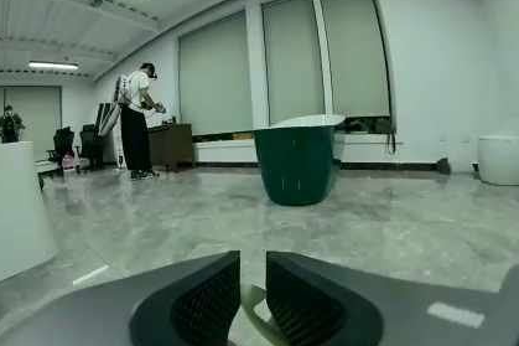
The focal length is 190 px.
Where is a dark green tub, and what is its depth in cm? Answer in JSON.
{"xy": [296, 163], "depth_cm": 107.7}
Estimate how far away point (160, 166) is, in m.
3.159
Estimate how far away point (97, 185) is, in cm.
209.7
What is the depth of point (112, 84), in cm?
410.2
